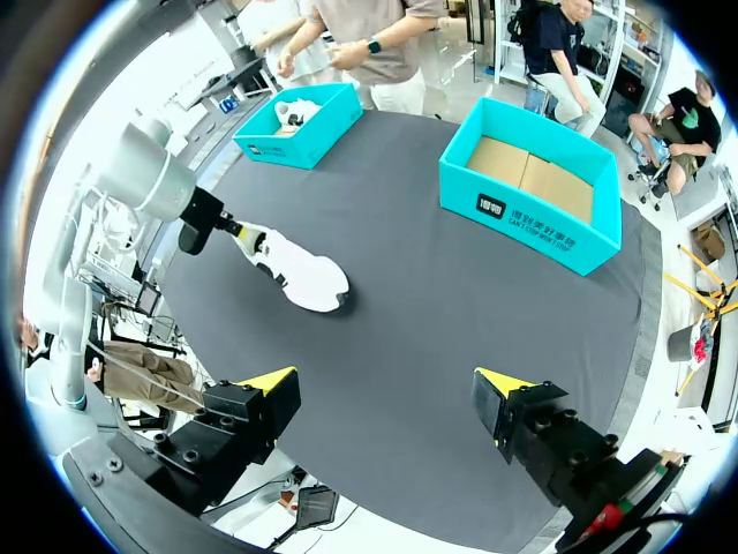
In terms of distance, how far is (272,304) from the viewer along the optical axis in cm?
52.4

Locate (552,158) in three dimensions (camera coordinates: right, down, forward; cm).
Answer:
(44.2, -33.5, 47.1)

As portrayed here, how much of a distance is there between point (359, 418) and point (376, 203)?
1.536 feet

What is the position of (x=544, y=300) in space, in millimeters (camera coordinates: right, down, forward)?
(313, 33, 408)

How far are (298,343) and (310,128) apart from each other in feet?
1.845

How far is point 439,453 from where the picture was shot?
364 mm

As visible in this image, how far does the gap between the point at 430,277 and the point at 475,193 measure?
186mm

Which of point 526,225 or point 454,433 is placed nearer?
point 454,433

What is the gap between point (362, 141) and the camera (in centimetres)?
63.8

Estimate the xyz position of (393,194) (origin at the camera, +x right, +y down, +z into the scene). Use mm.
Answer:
(15, -213, 549)

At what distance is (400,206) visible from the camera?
53.4cm

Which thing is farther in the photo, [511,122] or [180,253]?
[180,253]

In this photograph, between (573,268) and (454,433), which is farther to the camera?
(573,268)

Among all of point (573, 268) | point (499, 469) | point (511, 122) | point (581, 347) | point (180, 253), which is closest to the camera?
point (499, 469)

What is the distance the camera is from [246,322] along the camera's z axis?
0.527m

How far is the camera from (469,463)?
344mm

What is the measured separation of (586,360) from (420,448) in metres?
0.375

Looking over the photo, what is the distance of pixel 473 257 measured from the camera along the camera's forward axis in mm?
464

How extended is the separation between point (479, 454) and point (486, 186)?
49.0cm

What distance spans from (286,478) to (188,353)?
4.701 feet

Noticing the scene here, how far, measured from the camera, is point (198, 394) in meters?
1.268

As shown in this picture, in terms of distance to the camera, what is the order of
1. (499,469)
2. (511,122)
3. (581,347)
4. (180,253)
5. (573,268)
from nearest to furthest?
(499,469)
(581,347)
(573,268)
(511,122)
(180,253)

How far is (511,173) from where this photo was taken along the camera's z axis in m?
0.504
